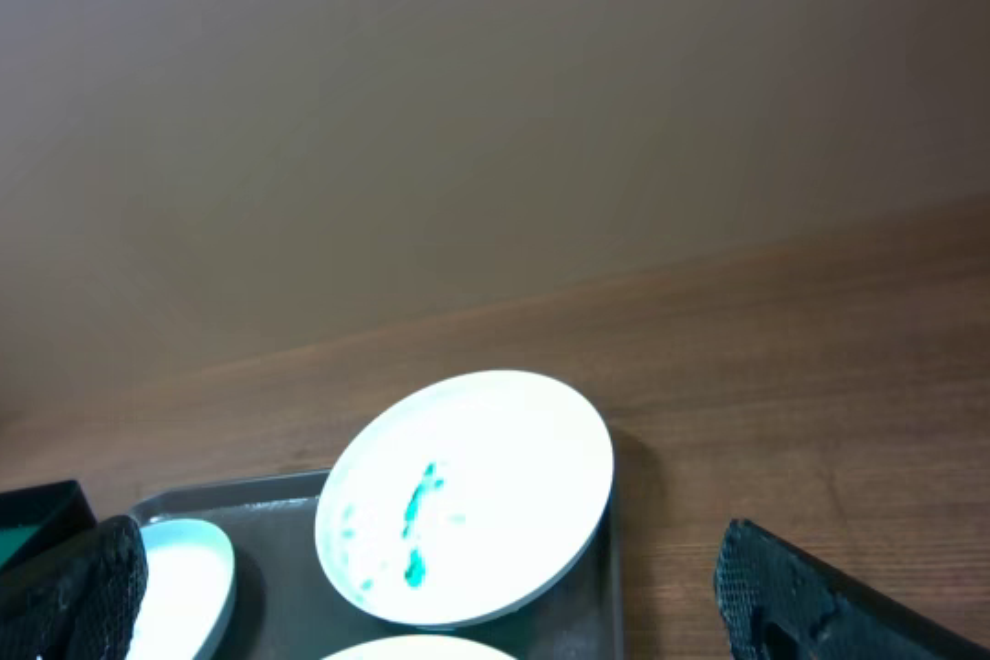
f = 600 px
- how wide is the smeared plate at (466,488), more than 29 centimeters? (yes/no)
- no
